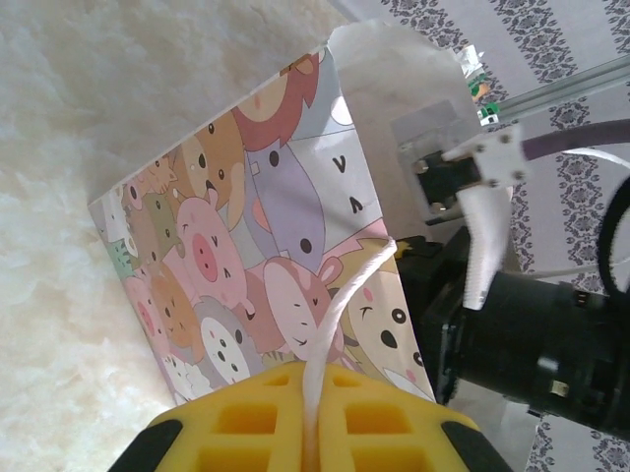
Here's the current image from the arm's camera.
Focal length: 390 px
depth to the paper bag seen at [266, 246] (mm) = 167
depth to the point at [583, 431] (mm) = 685
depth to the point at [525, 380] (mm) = 162
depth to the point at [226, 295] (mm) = 205
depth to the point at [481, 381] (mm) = 178
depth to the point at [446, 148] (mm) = 155
